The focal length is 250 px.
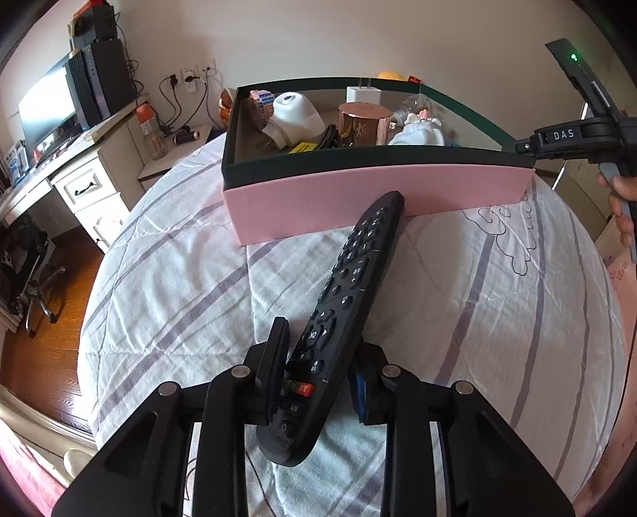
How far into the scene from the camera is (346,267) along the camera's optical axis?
115 mm

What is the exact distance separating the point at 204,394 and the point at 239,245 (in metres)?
0.108

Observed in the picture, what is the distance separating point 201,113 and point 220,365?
50.42 inches

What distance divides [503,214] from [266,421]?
0.803 feet

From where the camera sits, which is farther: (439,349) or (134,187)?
(134,187)

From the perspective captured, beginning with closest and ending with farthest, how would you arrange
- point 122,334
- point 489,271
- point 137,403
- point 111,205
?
point 137,403 < point 122,334 < point 489,271 < point 111,205

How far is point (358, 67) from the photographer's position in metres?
0.941

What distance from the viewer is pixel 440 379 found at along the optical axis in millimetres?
102

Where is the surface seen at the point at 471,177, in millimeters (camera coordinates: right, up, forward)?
(123, 66, 154)

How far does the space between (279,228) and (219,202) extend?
70 millimetres

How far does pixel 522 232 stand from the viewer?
0.162 metres

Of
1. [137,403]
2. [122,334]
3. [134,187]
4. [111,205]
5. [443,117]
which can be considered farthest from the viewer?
[134,187]

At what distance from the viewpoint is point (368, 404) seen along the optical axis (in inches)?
2.44

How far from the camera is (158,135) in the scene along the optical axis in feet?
2.593

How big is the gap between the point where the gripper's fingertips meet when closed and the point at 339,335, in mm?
49

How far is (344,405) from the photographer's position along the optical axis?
98mm

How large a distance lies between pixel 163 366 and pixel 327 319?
3.65 inches

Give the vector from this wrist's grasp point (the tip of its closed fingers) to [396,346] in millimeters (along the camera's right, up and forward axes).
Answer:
(43, -8, -16)

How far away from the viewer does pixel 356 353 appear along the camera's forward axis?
8.6cm

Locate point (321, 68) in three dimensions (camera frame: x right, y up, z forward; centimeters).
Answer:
(4.3, 95.4, 92.9)

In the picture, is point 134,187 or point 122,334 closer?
point 122,334

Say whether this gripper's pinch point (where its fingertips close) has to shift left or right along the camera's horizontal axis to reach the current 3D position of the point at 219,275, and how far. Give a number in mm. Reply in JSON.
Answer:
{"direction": "left", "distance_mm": 57}

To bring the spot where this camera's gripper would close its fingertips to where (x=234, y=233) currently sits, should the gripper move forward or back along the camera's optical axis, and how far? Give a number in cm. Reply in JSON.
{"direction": "forward", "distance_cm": 3.5}

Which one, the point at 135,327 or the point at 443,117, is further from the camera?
the point at 443,117

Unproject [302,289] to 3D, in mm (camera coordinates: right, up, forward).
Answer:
(-6, -15, 137)

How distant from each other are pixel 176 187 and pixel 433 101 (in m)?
0.362

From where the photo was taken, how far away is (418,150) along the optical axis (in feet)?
0.432
